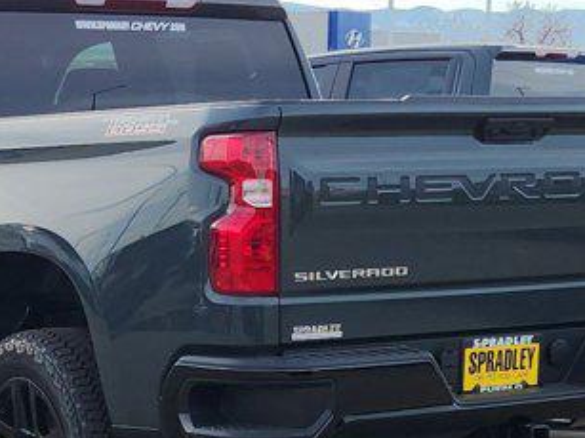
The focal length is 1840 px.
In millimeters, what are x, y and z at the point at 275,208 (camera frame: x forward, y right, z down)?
(5058, -47, -29)

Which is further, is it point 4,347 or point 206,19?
point 206,19

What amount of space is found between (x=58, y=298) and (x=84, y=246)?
83cm

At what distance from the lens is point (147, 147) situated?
5323 millimetres

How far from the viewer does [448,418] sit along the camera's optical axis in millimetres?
5341

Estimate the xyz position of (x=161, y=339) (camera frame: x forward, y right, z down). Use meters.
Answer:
(5.20, -0.37, 0.34)

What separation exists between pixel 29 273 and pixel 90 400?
83cm

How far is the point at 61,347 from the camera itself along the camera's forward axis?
5.63 m

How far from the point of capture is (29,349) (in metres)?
5.70

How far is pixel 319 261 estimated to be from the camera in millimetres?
5119

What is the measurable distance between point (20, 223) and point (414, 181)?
1288 mm

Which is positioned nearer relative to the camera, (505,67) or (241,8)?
(241,8)

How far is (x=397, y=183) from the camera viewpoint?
17.3 feet

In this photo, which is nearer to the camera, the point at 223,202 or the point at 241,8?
the point at 223,202

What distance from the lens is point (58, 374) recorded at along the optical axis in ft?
18.2

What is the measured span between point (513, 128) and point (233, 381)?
3.98ft

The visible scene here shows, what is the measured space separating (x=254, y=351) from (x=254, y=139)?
58cm

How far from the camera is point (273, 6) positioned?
740 cm

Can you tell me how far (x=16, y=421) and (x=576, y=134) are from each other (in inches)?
77.9

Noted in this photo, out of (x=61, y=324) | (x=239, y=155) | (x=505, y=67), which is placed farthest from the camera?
(x=505, y=67)

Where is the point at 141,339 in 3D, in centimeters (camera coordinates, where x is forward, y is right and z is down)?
(526, -43, 35)

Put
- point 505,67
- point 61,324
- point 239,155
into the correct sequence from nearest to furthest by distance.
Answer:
1. point 239,155
2. point 61,324
3. point 505,67

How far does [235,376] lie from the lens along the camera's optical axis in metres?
5.01
